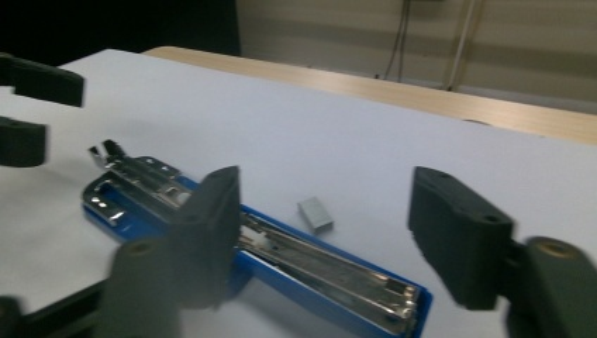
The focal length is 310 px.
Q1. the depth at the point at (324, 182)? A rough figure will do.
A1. 0.22 m.

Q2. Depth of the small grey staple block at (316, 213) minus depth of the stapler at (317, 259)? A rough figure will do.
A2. 0.06 m.

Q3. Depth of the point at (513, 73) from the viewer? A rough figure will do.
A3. 1.18 m.

